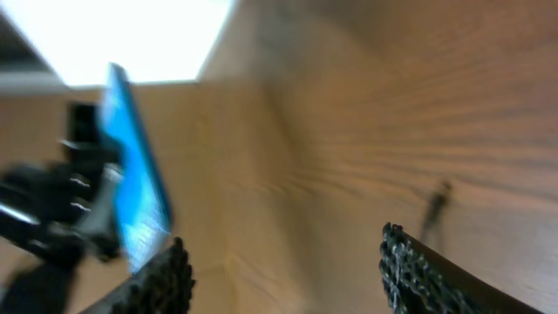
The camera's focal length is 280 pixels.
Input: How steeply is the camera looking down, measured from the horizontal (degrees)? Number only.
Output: 26
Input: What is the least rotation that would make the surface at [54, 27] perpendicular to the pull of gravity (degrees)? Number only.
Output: 87
